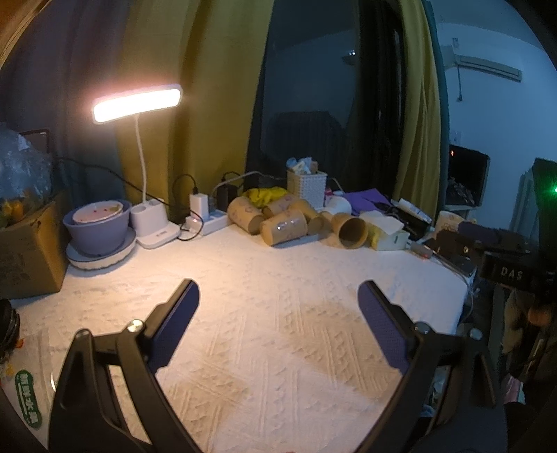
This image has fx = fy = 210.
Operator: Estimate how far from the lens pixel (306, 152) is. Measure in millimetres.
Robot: About 837mm.
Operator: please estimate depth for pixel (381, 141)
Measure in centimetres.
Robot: Depth: 102.9cm.
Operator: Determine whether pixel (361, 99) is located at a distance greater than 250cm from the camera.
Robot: no
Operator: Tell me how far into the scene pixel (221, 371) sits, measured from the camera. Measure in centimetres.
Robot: I'd say 18.3cm.
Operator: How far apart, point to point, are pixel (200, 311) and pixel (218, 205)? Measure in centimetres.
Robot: My estimate is 33.8cm.
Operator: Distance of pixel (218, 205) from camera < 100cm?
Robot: yes
